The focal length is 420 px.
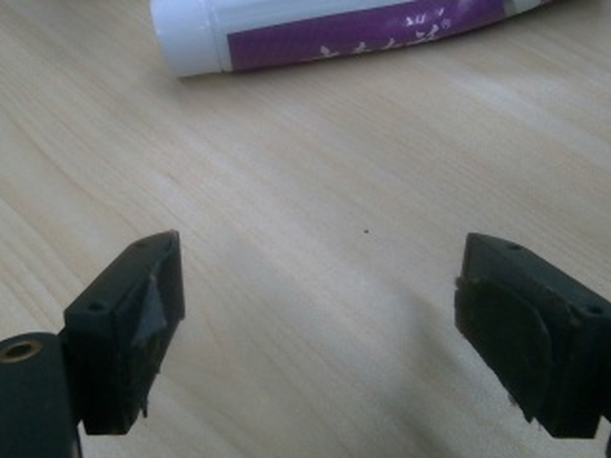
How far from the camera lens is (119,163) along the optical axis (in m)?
0.143

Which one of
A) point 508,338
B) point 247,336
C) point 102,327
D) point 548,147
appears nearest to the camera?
point 102,327

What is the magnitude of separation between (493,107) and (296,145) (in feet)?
0.236

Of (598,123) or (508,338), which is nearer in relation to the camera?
(508,338)

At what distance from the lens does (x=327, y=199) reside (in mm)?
137

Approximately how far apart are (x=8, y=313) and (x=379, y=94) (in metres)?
0.143

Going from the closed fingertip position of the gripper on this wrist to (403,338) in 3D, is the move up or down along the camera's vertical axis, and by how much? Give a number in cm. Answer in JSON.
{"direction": "down", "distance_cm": 2.4}

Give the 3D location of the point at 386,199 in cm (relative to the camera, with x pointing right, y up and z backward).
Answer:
(2.6, 1.0, -13.7)

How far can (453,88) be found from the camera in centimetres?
15.5

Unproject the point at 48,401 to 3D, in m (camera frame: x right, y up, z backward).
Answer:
(-0.031, -0.021, -0.049)

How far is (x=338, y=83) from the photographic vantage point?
0.515 ft

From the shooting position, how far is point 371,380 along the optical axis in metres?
0.114

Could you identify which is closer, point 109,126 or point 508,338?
point 508,338

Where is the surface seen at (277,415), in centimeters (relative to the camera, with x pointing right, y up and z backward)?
(-0.7, -5.0, -11.0)

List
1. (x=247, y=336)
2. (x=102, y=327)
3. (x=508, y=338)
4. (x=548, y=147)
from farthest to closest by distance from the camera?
(x=548, y=147) → (x=247, y=336) → (x=508, y=338) → (x=102, y=327)

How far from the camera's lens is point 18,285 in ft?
0.407

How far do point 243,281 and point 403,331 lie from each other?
0.049 metres

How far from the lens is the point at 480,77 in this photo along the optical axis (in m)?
0.158

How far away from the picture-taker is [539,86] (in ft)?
0.511

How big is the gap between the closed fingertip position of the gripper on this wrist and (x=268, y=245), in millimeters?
22

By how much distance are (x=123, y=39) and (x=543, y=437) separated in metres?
0.197

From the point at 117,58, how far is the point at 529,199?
0.162m

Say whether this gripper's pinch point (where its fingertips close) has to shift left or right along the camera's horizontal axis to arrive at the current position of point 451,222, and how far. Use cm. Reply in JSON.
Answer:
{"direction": "right", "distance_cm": 4.3}

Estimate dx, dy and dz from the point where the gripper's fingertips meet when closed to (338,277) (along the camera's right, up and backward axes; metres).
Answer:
(0.008, -0.008, -0.013)

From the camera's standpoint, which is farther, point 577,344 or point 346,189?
point 346,189

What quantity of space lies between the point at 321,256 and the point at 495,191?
0.061 m

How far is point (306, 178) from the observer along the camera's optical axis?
0.140 m
